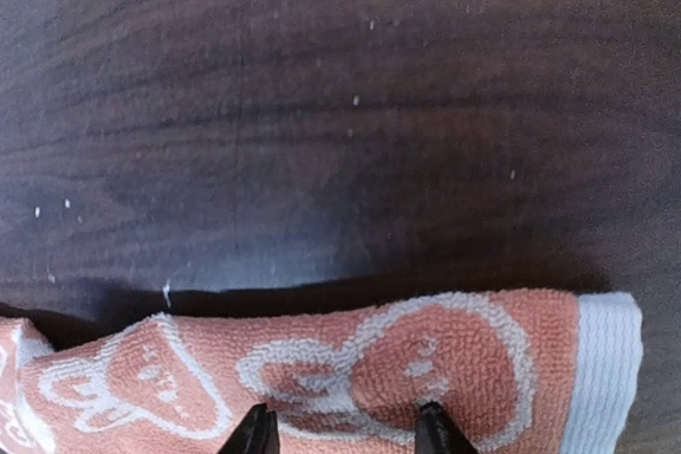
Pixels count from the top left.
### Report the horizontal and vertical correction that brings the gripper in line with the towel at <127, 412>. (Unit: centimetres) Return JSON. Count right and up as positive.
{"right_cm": -7.2, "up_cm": -1.8}

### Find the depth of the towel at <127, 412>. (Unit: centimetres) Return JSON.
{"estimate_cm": 10.8}

